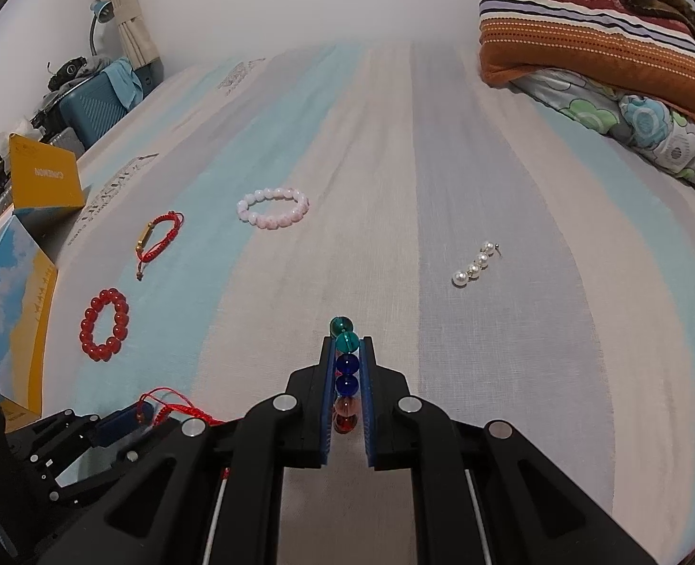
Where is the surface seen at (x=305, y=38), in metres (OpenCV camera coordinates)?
(-0.155, -0.879, 0.781)

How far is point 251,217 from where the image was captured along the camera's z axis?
27.0 centimetres

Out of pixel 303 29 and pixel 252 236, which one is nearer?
pixel 252 236

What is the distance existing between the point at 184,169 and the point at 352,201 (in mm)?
293

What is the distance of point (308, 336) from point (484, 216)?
0.631 ft

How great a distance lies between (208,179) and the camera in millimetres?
344

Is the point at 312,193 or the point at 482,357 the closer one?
the point at 482,357

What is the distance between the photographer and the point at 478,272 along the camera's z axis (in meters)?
0.209

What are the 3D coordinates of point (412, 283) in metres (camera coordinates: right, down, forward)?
(0.048, 0.001, 0.212)

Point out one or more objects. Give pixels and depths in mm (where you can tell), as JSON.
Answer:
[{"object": "blue suitcase", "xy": [95, 103]}, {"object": "pearl earring", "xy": [476, 265], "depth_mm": 212}, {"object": "multicoloured bead bracelet", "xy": [345, 370]}]

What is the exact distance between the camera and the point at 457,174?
0.977 feet

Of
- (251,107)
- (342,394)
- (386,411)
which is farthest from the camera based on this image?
(251,107)

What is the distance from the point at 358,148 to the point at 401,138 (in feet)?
0.215

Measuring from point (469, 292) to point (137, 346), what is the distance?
272 millimetres

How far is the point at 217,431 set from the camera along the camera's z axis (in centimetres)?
7.0

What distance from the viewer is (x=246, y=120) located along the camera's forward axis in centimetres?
47.0

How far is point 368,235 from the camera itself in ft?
0.808

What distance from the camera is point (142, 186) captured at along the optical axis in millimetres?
371
